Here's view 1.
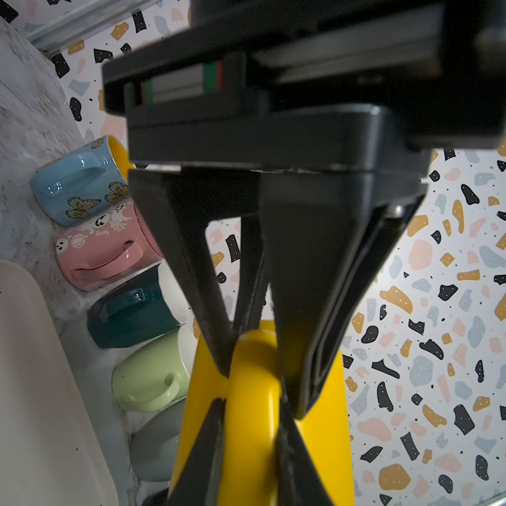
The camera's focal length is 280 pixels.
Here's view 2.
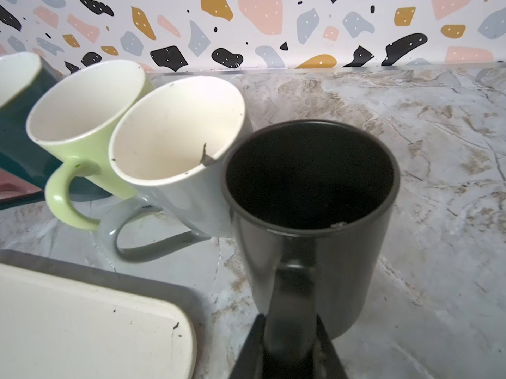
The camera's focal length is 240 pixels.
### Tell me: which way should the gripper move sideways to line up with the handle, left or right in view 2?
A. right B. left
B

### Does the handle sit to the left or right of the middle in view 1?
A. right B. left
B

